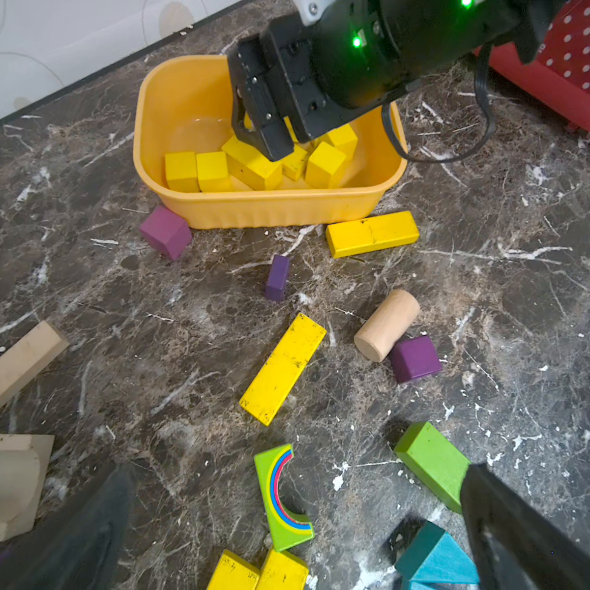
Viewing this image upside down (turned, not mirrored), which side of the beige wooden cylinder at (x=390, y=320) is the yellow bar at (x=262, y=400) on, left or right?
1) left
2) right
2) right
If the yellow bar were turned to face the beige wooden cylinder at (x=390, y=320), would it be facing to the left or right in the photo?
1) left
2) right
2) right
